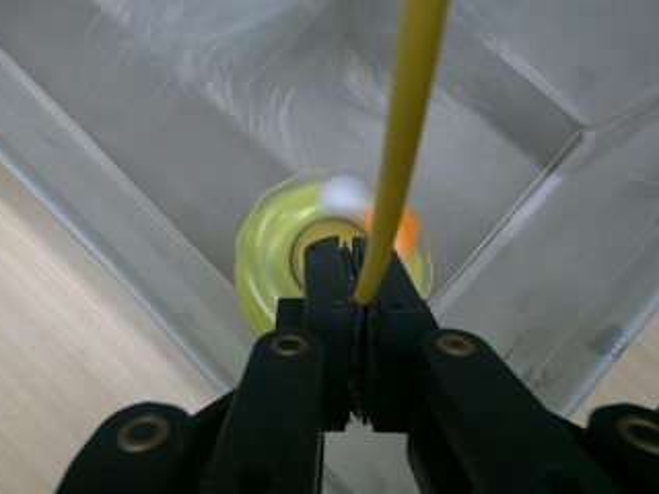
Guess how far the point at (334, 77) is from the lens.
344 mm
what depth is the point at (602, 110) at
317 mm
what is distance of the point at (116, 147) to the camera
337 mm
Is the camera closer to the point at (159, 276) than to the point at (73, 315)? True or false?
true
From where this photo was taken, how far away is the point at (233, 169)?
336 mm
